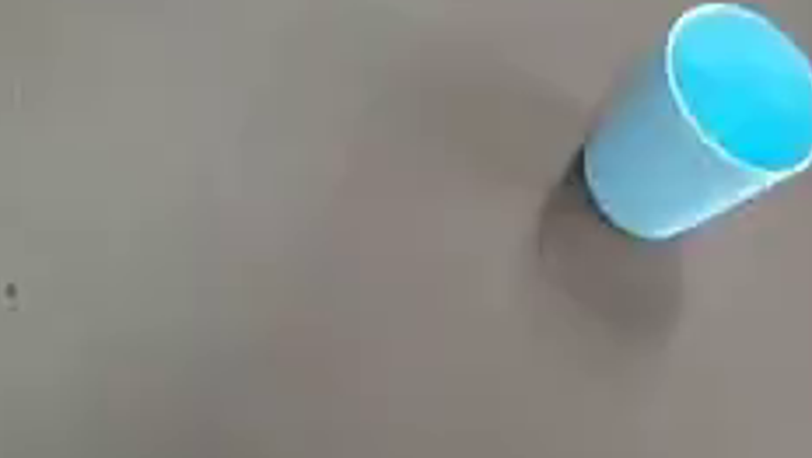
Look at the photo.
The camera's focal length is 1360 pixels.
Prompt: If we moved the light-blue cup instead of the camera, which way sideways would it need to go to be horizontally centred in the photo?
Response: left

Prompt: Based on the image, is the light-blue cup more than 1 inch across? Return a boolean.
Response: true

